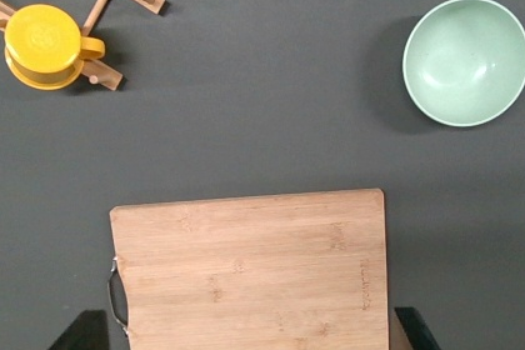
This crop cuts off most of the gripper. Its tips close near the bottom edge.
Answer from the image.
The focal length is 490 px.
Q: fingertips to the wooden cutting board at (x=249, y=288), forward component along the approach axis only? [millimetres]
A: Roughly 426 millimetres
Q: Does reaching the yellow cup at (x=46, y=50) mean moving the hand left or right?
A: Left
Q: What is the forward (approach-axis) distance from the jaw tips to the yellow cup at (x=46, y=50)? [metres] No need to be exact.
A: Roughly 0.31 metres
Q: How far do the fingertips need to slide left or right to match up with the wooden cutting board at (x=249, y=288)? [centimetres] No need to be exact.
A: 3 centimetres left
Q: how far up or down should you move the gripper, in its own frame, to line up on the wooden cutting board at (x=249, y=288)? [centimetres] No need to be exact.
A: 14 centimetres down
